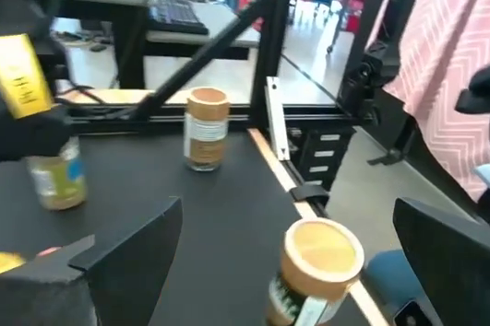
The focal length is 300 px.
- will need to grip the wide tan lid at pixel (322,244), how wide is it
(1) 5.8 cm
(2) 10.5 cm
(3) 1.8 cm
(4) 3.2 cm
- (1) 5.8 cm
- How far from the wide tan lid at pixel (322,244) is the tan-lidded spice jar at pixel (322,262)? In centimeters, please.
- 1.7 cm
